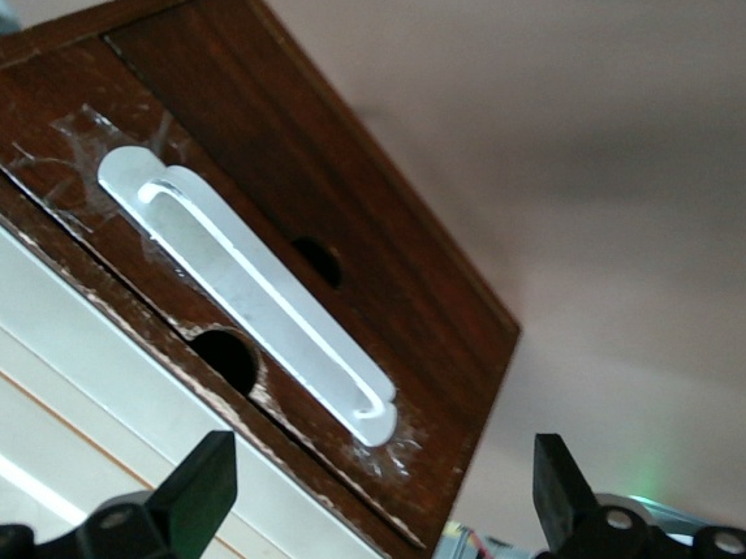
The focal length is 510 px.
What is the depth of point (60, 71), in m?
0.24
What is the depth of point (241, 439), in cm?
25.3
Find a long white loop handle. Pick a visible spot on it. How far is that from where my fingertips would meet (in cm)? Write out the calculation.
Where the fingertips would meet: pixel (381, 415), depth ≈ 16.3 cm
Long white loop handle: pixel (245, 295), depth ≈ 26.3 cm
Forward = object depth - fingertip depth = 26.3 - 16.3 = 10.0 cm
Right of the fingertips ≈ -7.8 cm
Down from the fingertips ≈ -3.1 cm
Straight-line distance = √(forward² + right² + down²) = √(10.0² + (-7.8)² + (-3.1)²) = 13.1 cm
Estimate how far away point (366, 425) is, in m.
0.29
